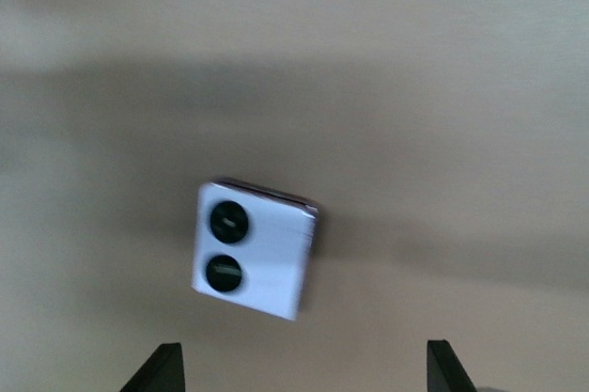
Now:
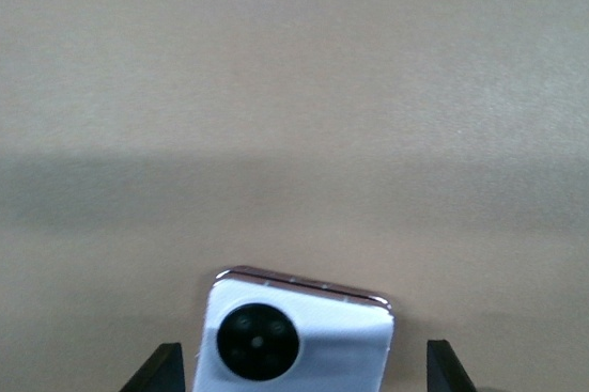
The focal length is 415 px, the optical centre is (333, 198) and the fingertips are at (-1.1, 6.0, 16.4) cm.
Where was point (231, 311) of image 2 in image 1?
[213, 203]
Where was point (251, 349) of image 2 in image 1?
[226, 227]
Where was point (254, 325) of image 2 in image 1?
[227, 213]
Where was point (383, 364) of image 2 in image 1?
[303, 244]
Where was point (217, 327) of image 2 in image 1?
[206, 212]
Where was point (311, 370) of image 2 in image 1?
[259, 242]
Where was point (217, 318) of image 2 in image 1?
[206, 208]
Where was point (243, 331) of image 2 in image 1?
[221, 216]
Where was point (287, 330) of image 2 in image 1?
[246, 217]
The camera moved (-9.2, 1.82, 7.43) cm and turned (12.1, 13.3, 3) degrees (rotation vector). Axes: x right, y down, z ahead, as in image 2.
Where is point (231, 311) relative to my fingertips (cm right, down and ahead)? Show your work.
In image 1: (213, 203)
Lens distortion: small
Without the rotation = (213, 203) rotated by (-12.1, -13.3, -3) degrees = (96, 308)
Parallax in x = 96 − 231 = -135 px
Pixels from centre = 96 − 333 = -237 px
Depth = (focal length × move right − pixels from centre × move ahead) / parallax = (415 × (-9.2) − (-237) × 7.43) / (-135) = (-3818 − (-1760.91)) / (-135) = -2057.09 / (-135) = 15.2 cm
Right of the camera = (x − centre x) × depth / focal length = (231 − 333) × 15.2 / 415 = -3.7 cm
Down from the camera = (y − centre y) × depth / focal length = (311 − 198) × 15.2 / 415 = 4.1 cm
From the fingertips = (right, down, depth) − fingertips = (-3.7, 4.1, 15.2) − (-1.1, 6.0, 16.4) = (-2.6, -1.9, -1.2) cm
If I closed now, would that point be between the fingertips? no
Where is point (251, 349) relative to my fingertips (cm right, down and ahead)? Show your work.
In image 1: (226, 227)
Lens distortion: small
Without the rotation = (226, 227) rotated by (-12.1, -13.3, -3) degrees = (111, 335)
Parallax in x = 111 − 251 = -140 px
Pixels from centre = 111 − 333 = -222 px
Depth = (focal length × move right − pixels from centre × move ahead) / parallax = (415 × (-9.2) − (-222) × 7.43) / (-140) = (-3818 − (-1649.46)) / (-140) = -2168.54 / (-140) = 15.5 cm
Right of the camera = (x − centre x) × depth / focal length = (251 − 333) × 15.5 / 415 = -3.1 cm
Down from the camera = (y − centre y) × depth / focal length = (349 − 198) × 15.5 / 415 = 5.6 cm
From the fingertips = (right, down, depth) − fingertips = (-3.1, 5.6, 15.5) − (-1.1, 6.0, 16.4) = (-2.0, -0.4, -0.9) cm
If I closed now, would that point be between the fingertips? yes
